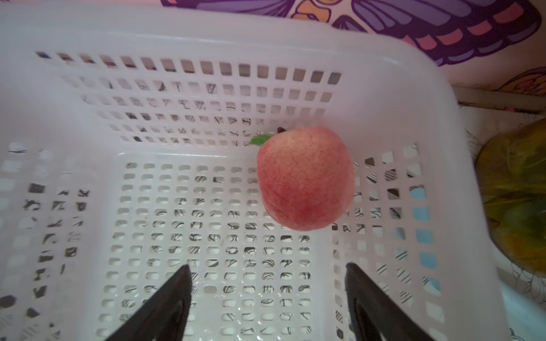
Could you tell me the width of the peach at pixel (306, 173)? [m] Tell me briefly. About 0.062 m, judging by the image.
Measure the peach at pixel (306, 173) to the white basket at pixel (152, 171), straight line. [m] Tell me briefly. ~0.145 m
